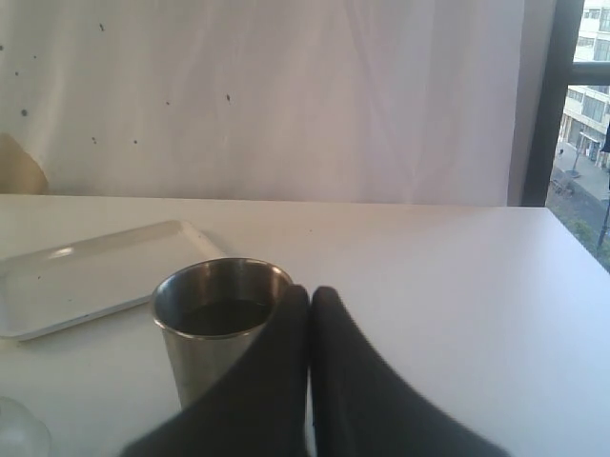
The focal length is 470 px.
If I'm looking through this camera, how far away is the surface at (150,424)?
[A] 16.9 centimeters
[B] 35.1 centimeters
[B] 35.1 centimeters
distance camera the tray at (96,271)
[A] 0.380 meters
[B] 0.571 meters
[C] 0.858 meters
[B] 0.571 meters
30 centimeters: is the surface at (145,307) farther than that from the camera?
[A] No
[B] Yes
[B] Yes
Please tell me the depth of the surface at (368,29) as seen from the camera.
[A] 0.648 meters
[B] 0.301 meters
[A] 0.648 meters
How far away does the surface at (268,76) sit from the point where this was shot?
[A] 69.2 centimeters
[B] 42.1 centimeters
[A] 69.2 centimeters
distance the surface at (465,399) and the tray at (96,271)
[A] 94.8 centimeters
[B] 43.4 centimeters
[B] 43.4 centimeters
